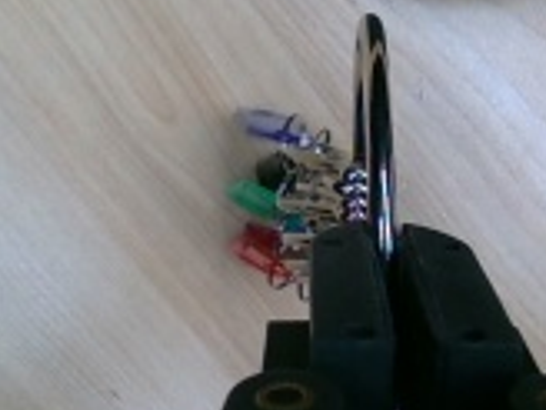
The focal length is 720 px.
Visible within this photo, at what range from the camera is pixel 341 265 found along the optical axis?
9.7cm

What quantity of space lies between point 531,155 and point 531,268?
0.05 meters

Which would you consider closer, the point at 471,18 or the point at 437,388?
the point at 437,388

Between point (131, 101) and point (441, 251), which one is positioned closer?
point (441, 251)

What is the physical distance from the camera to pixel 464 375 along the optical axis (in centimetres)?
7.7

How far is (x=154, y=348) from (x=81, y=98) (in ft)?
0.31

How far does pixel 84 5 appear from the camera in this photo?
25.6cm

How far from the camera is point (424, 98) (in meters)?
0.27

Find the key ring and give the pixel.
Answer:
(374, 138)

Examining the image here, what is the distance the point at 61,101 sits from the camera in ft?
0.85

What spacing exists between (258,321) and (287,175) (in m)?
0.06

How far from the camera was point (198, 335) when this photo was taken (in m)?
0.27

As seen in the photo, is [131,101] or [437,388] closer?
[437,388]

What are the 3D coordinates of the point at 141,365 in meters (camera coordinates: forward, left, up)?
(0.272, 0.049, -0.060)

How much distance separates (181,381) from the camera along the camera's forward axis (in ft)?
0.90

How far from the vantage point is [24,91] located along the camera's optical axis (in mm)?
257

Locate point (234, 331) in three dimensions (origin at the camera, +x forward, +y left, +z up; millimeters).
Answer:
(275, 14, -49)

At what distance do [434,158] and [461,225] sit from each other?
2.9 centimetres
